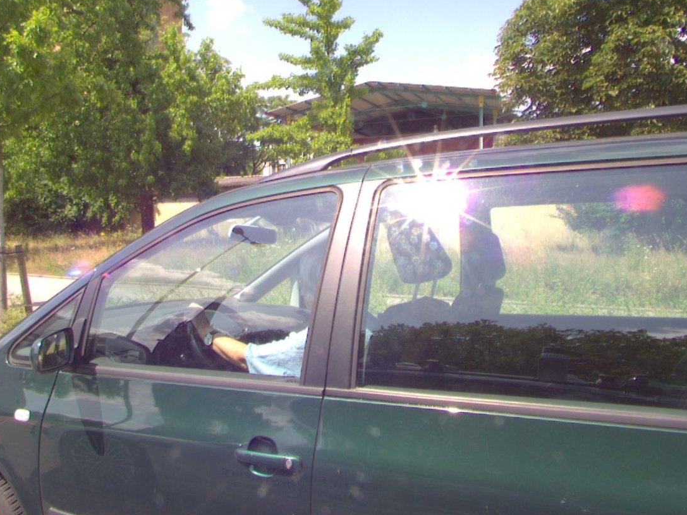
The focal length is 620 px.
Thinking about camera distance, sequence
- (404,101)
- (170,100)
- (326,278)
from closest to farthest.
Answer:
(326,278)
(170,100)
(404,101)

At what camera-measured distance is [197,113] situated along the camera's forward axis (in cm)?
1927

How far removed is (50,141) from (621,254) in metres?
20.6

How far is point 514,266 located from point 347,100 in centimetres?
1488

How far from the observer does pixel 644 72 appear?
42.0ft

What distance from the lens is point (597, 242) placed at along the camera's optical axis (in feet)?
4.68

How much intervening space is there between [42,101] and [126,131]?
36.3 feet

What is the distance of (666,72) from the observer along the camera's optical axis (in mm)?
12720

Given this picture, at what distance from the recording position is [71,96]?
785cm

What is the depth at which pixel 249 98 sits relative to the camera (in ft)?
56.8

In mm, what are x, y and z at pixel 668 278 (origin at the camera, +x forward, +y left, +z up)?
(1434, -689, -41)

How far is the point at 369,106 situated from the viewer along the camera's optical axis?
4899cm

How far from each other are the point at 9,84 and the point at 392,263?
6915 mm

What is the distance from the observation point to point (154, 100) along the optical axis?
19.0 meters

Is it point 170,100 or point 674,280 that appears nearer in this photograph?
point 674,280

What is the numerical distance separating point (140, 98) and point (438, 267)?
2189cm

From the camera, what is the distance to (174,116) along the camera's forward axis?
18.6m

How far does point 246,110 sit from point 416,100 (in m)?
33.0

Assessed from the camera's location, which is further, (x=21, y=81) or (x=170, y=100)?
(x=170, y=100)

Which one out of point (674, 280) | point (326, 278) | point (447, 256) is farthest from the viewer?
point (326, 278)

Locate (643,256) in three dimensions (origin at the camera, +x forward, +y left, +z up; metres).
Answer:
(1.45, -0.65, 0.00)

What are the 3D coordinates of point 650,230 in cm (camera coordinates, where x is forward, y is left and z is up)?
(134, -61, 5)
